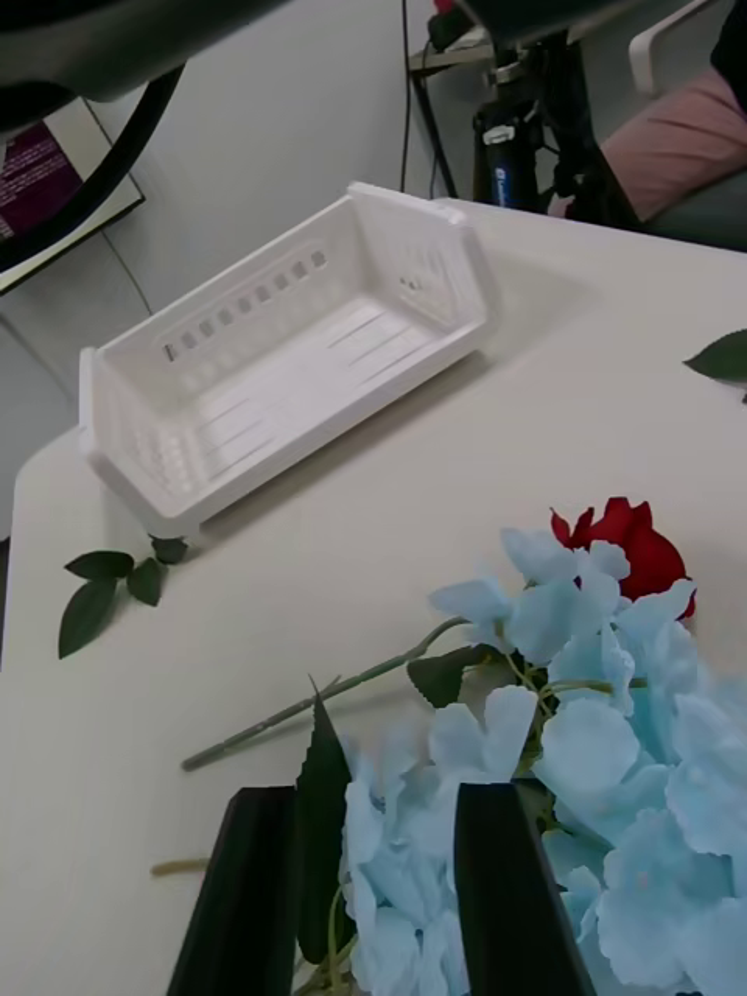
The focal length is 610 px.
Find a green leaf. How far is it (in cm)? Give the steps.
Position in the image: (89, 610)
Opposite edges: (61, 657), (107, 579)
Size in the image = √((107 - 61)² + (657 - 579)²) = 91 px
Real size ≈ 7.3 cm
Depth = focal length · real size / size in the image = 610 · 7.3 / 91 = 48.9 cm
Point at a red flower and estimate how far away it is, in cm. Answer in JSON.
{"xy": [652, 562], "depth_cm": 29.0}
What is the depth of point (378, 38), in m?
2.011
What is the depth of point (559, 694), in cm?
22.4
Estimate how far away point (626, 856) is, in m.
0.182
